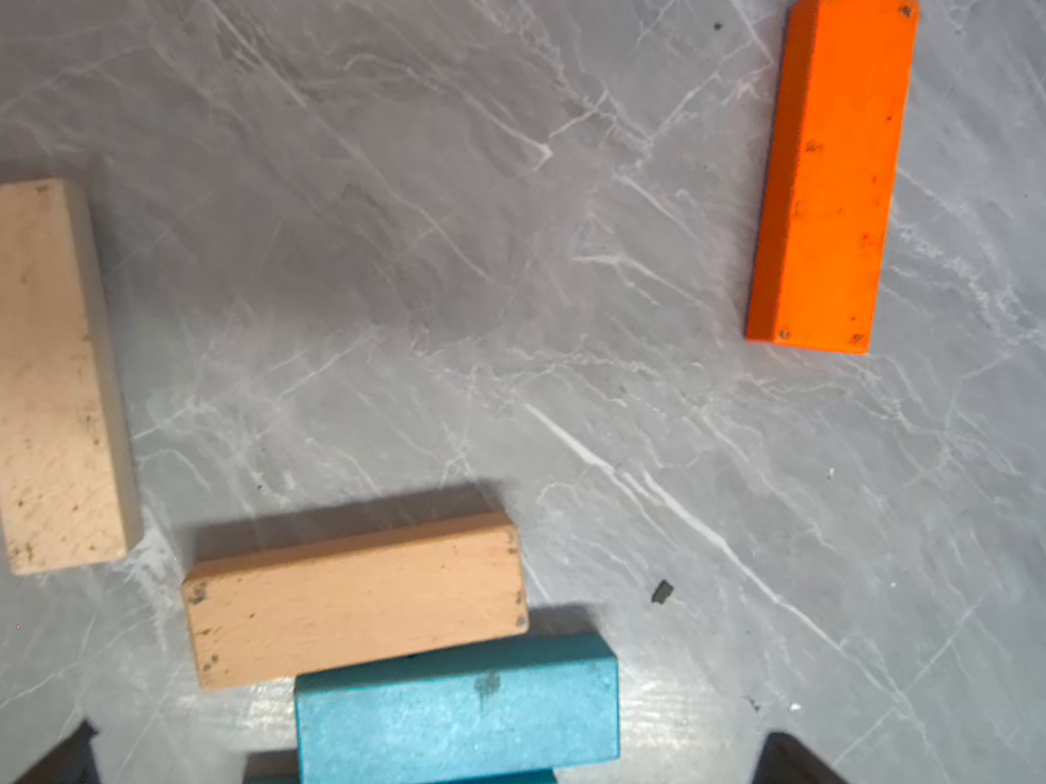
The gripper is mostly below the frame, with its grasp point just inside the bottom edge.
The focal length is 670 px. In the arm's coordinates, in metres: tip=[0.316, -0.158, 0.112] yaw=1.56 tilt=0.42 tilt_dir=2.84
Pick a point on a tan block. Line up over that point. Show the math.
Tan block: pixel (354, 600)
Going straight down, the gripper lands at: (391, 575)
Error right in the picture ≈ -0.010 m
Error up in the picture ≈ -0.006 m
Picture right, in the arm's axes = (cos(yaw), sin(yaw)) = (cos(1.56), sin(1.56)) = (0.011, 1.000)
Picture up, in the arm's axes = (-sin(yaw), cos(yaw)) = (-1.000, 0.011)
Move = error right × picture right + error up × picture up = -0.010 × (0.011, 1.000) + (-0.006) × (-1.000, 0.011) = (0.006, -0.010) m
Goal = tip + move = (0.316, -0.158) + (0.006, -0.010) = (0.322, -0.168) m
Distance to move = √(0.006² + (-0.010)²) = 0.012 m
Lined up before moving (within 0.02 m)? 0.012 < 0.02, so yes
